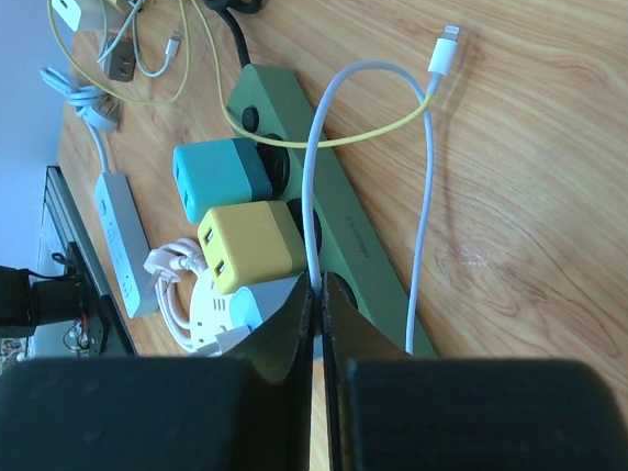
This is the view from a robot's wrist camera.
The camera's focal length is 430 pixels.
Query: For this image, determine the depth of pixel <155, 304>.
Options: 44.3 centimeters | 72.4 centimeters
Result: 44.3 centimeters
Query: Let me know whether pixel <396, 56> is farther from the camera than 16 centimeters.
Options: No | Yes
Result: Yes
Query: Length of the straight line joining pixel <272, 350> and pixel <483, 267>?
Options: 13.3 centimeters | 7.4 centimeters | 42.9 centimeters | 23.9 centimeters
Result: 13.3 centimeters
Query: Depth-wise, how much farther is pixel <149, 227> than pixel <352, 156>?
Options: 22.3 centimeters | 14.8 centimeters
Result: 22.3 centimeters
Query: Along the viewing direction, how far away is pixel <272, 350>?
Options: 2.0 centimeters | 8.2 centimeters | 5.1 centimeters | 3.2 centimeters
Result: 8.2 centimeters
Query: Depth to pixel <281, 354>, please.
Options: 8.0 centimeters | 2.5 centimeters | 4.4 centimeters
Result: 8.0 centimeters
